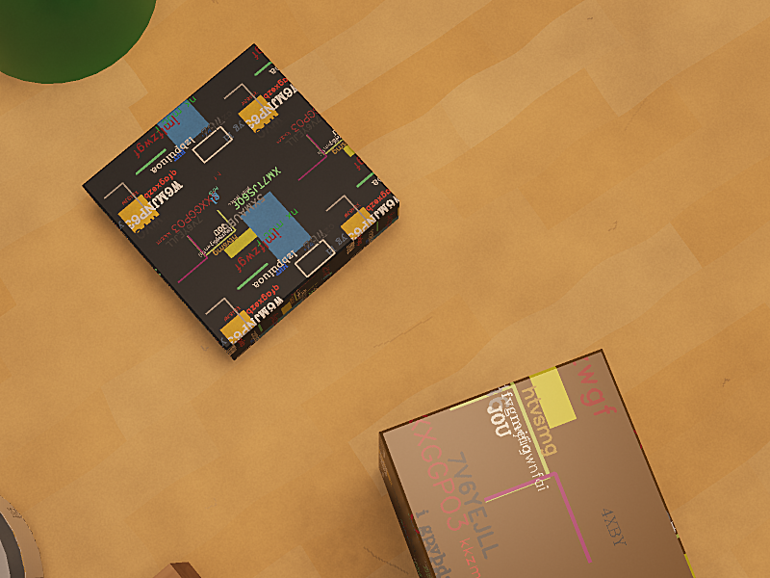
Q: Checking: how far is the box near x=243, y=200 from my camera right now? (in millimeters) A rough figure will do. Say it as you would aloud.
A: four hundred ninety-two millimetres
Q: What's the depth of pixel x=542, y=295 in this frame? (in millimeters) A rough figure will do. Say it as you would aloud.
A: five hundred fourteen millimetres
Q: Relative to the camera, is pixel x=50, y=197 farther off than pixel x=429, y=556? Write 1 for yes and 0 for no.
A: 1
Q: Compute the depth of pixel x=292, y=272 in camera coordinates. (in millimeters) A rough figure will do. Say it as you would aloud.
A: four hundred eighty-seven millimetres
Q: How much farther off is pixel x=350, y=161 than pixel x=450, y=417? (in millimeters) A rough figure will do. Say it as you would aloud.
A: one hundred fifty-one millimetres
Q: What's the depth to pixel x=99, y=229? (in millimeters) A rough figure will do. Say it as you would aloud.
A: five hundred nineteen millimetres
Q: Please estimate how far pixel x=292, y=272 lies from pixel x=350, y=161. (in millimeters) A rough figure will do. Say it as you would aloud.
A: forty-eight millimetres
